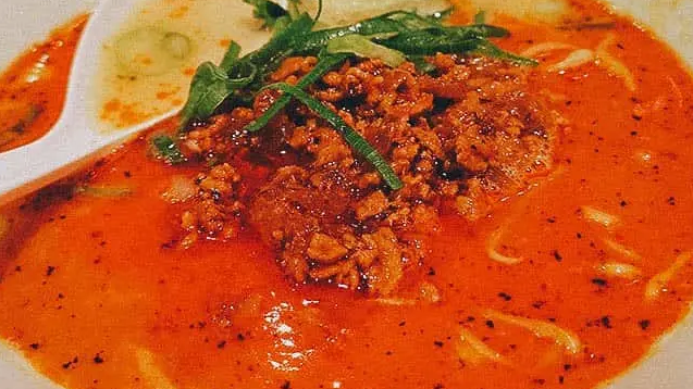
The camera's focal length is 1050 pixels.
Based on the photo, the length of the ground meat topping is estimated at nine centimetres.
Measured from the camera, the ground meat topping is twenty-three centimetres away.
